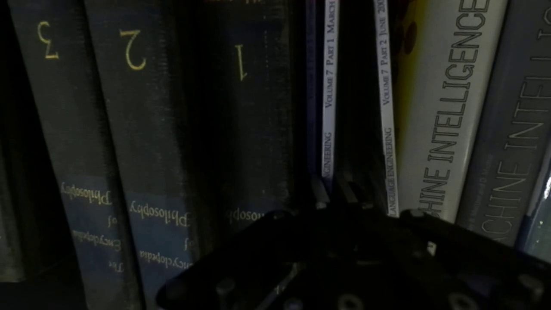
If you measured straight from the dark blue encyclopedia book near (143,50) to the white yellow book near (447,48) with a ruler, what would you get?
Roughly 16.6 cm
